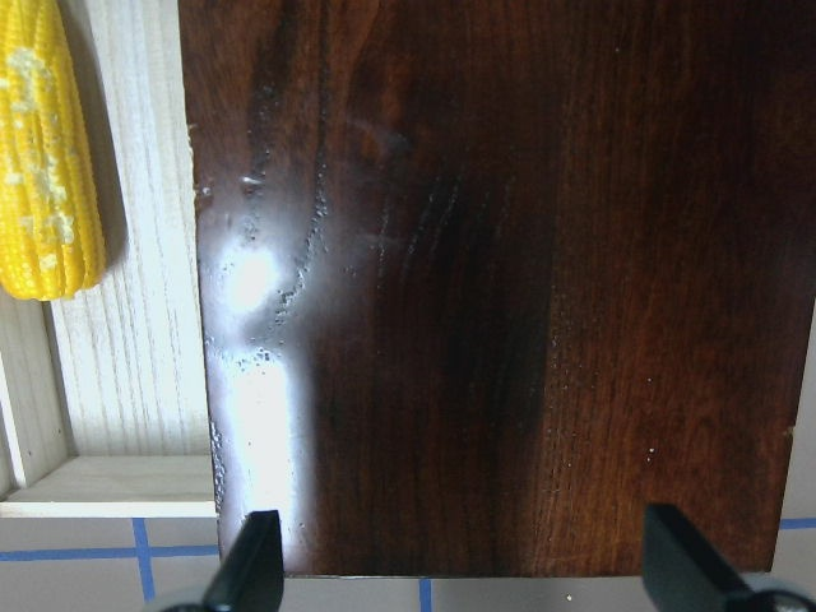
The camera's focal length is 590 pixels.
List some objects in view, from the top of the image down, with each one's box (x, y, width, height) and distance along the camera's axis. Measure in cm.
yellow corn cob: [0, 0, 105, 300], 28.0 cm
dark brown wooden board: [180, 0, 636, 576], 24.1 cm
light wooden tray: [0, 0, 214, 516], 37.5 cm

